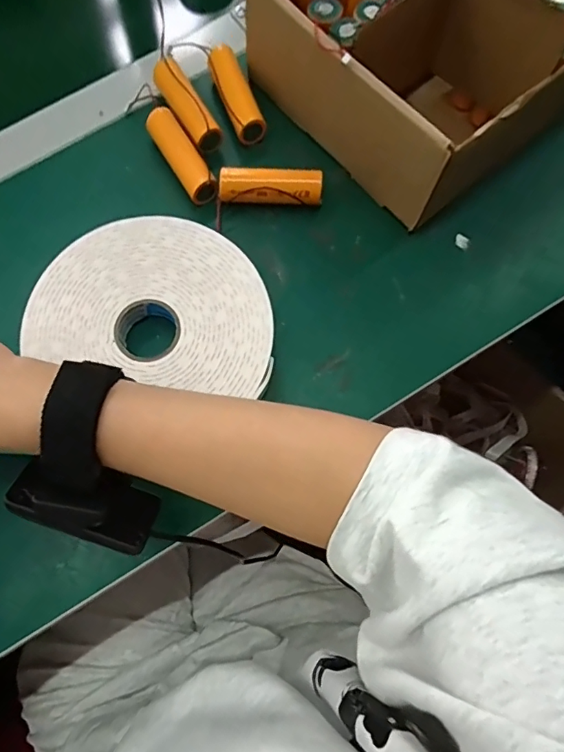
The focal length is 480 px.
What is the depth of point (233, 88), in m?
0.350
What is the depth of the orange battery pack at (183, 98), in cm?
35.2
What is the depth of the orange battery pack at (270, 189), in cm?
34.1
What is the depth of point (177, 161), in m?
0.337
